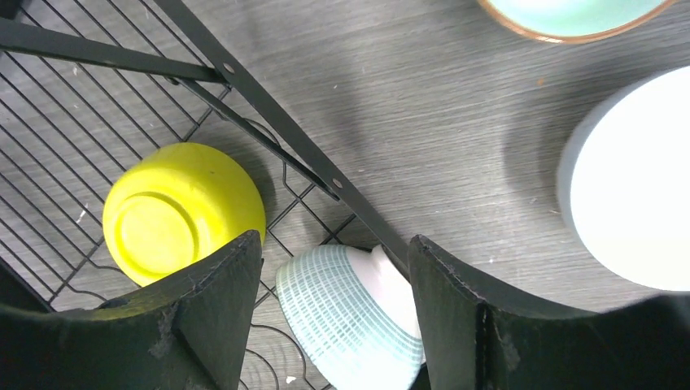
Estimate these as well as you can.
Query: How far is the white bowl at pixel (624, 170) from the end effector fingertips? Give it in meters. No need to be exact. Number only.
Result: 0.16
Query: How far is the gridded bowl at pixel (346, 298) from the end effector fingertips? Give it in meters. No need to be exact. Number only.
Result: 0.05
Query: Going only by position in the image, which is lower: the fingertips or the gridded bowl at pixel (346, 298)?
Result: the gridded bowl at pixel (346, 298)
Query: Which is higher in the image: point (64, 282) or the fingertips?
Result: the fingertips
